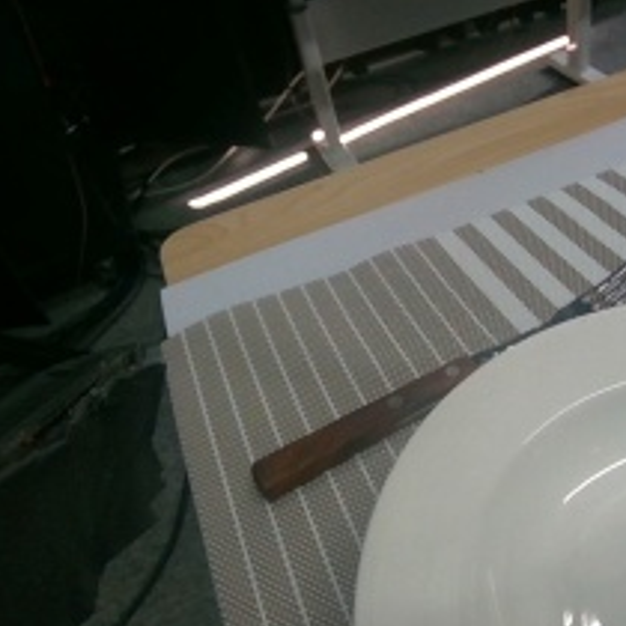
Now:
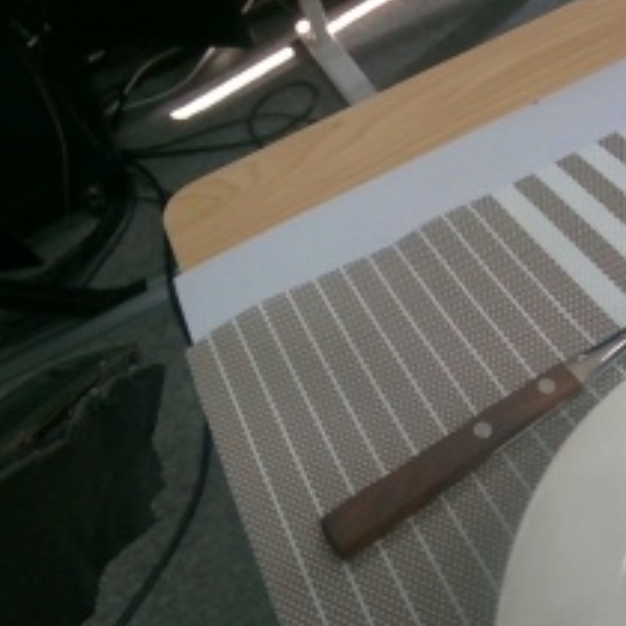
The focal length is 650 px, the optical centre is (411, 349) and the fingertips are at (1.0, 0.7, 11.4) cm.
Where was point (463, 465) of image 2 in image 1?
[376, 428]
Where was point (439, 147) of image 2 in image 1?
[401, 205]
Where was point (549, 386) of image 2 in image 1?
[455, 370]
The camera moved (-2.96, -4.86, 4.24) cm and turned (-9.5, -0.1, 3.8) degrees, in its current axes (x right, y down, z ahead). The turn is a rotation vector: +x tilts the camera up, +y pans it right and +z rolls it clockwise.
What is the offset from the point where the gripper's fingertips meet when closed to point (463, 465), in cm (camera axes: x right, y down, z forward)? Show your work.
Same point in image 1: (376, 428)
Lens distortion: small
Without the rotation = (376, 428) rotated by (9.5, 0.1, -3.8) degrees = (379, 322)
Disparity in y = 322 - 465 = -143 px
Pixels from centre = 322 - 349 = -27 px
Depth = (focal length * move down - pixels from centre * move ahead) / disparity = (650 * (-4.86) - (-27) * 4.24) / (-143) = (-3159 - (-114.48)) / (-143) = -3044.52 / (-143) = 21.3 cm
Right of the camera = (x - centre x) * depth / focal length = (463 - 411) * 21.3 / 650 = 1.7 cm
Down from the camera = (y - centre y) * depth / focal length = (465 - 349) * 21.3 / 650 = 3.8 cm
From the fingertips = (right, down, depth) - fingertips = (1.7, 3.8, 21.3) - (1.0, 0.7, 11.4) = (0.7, 3.1, 9.9) cm
Between the fingers? no
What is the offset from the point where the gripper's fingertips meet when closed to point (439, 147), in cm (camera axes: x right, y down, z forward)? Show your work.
Same point in image 1: (401, 205)
Lens distortion: small
Without the rotation = (401, 205) rotated by (9.5, 0.1, -3.8) degrees = (388, 88)
Disparity in y = 88 - 147 = -59 px
Pixels from centre = 88 - 349 = -261 px
Depth = (focal length * move down - pixels from centre * move ahead) / disparity = (650 * (-4.86) - (-261) * 4.24) / (-59) = (-3159 - (-1106.64)) / (-59) = -2052.36 / (-59) = 34.8 cm
Right of the camera = (x - centre x) * depth / focal length = (439 - 411) * 34.8 / 650 = 1.5 cm
Down from the camera = (y - centre y) * depth / focal length = (147 - 349) * 34.8 / 650 = -10.8 cm
From the fingertips = (right, down, depth) - fingertips = (1.5, -10.8, 34.8) - (1.0, 0.7, 11.4) = (0.5, -11.5, 23.4) cm
Between the fingers? no
